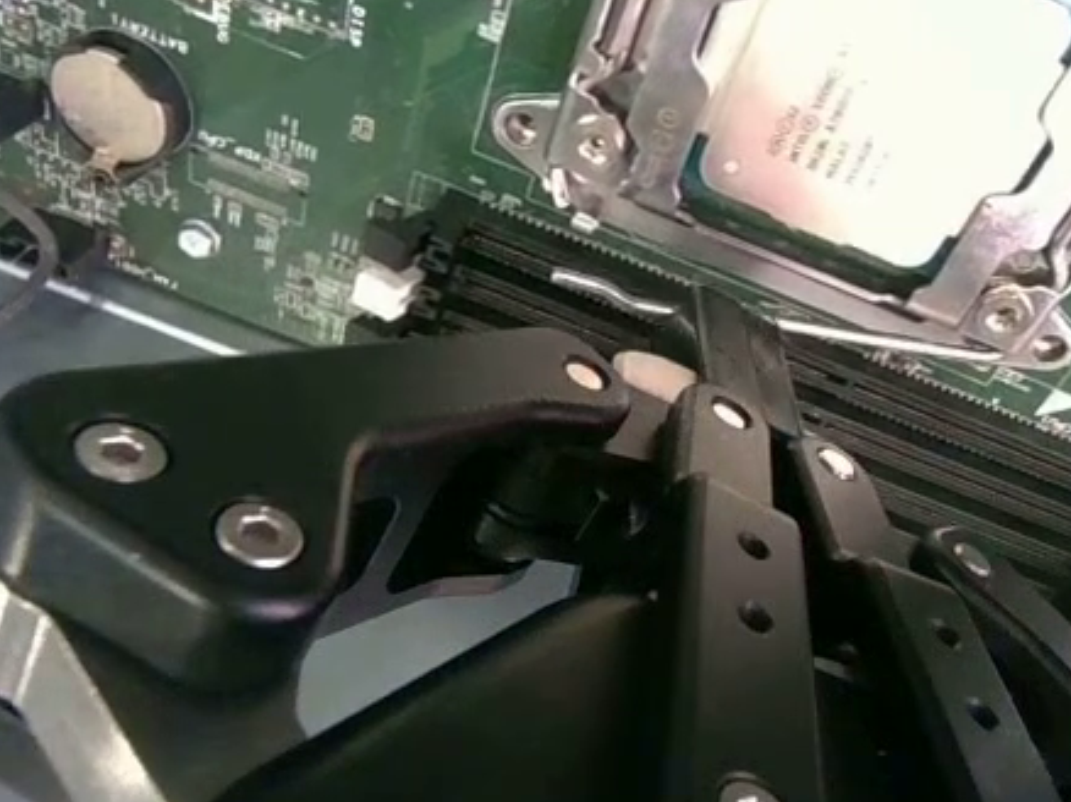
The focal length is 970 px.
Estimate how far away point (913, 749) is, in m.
0.082
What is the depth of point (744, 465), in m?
0.110
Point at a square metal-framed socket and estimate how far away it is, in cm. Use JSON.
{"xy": [612, 86], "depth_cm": 14.6}
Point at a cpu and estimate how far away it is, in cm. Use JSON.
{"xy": [893, 74], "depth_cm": 13.3}
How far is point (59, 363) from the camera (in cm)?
17.4
